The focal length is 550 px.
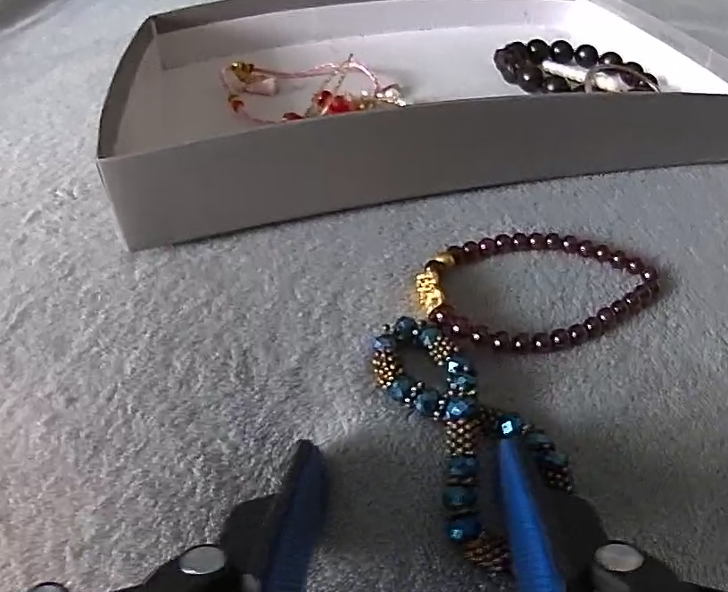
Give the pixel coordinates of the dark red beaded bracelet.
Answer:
(549,304)

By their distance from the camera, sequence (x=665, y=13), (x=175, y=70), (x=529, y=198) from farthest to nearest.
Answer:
(x=665, y=13) > (x=175, y=70) > (x=529, y=198)

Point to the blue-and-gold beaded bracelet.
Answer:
(468, 437)

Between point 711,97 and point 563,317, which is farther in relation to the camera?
point 711,97

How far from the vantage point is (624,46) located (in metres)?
0.301

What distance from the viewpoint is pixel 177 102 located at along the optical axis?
257mm

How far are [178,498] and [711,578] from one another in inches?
4.71

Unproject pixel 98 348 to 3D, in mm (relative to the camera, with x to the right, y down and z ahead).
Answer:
(-77, 14, 145)

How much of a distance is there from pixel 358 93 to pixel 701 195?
0.163 m

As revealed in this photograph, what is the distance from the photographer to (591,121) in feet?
0.589

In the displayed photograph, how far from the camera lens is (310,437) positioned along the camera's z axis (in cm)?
12.4

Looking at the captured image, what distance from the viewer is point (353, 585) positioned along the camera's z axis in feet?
0.323

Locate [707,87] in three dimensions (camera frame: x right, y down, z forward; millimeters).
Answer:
(186, -118, 244)

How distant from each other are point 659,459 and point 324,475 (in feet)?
0.258

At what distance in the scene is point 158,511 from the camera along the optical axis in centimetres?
11.1

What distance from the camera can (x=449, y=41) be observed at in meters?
0.308

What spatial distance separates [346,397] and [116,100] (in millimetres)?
148

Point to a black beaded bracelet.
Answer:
(571,67)

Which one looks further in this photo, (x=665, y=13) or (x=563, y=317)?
(x=665, y=13)

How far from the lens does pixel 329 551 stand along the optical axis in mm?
104
